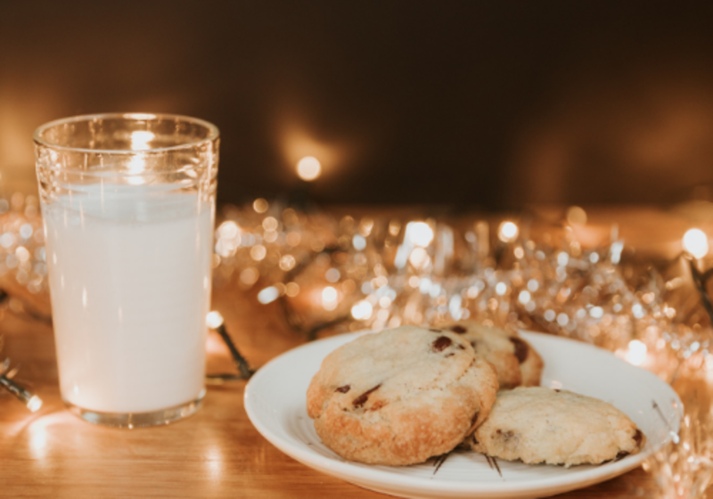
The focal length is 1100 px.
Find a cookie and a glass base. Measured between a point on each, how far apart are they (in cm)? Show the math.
Cookie: pixel (399, 396), depth ≈ 40.1 cm
Glass base: pixel (139, 417), depth ≈ 45.3 cm
Difference in the image plane ≈ 10.6 cm
Depth difference = 45.3 - 40.1 = 5.2 cm
Total distance = √(difference in the image plane² + depth difference²) = √(10.6² + 5.2²) = 11.8 cm
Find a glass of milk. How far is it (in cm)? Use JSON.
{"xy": [130, 260], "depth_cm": 43.4}
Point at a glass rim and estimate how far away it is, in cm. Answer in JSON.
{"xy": [127, 116], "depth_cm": 47.3}
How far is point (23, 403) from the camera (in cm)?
47.0
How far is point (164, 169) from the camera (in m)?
0.44
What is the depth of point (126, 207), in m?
0.43
